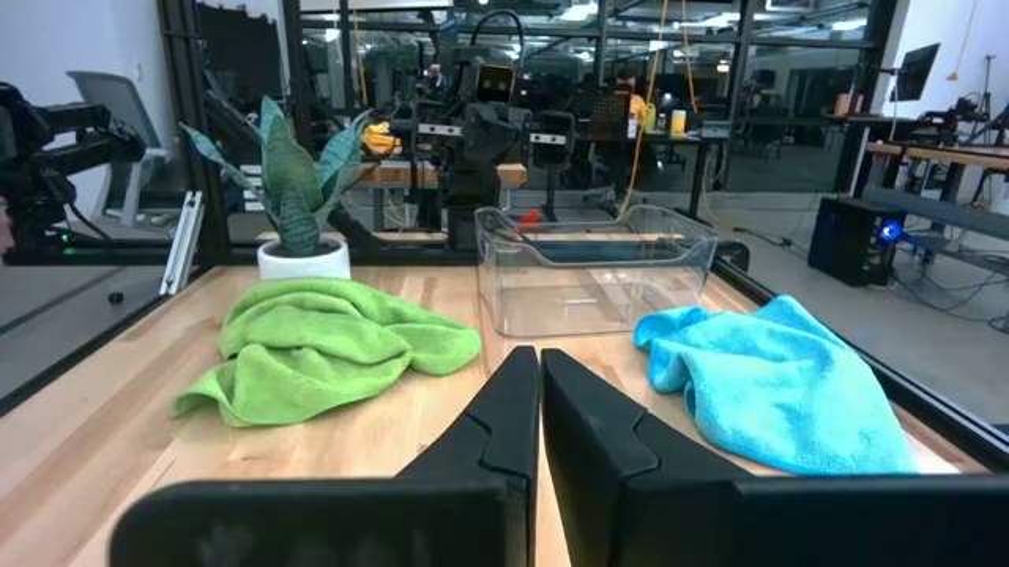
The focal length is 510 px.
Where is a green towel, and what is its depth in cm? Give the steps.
Pixel: (323, 337)
Opposite edges: (223, 354), (480, 343)
Size in the image = √((480 - 223)² + (354 - 343)²) = 257 px
Physical size ≈ 22.6 cm
Depth = focal length · physical size / size in the image = 510 · 22.6 / 257 = 44.8 cm
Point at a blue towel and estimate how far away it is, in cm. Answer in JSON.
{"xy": [785, 402], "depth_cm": 40.5}
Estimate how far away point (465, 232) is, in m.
0.762
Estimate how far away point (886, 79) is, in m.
3.445
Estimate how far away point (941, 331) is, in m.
2.677
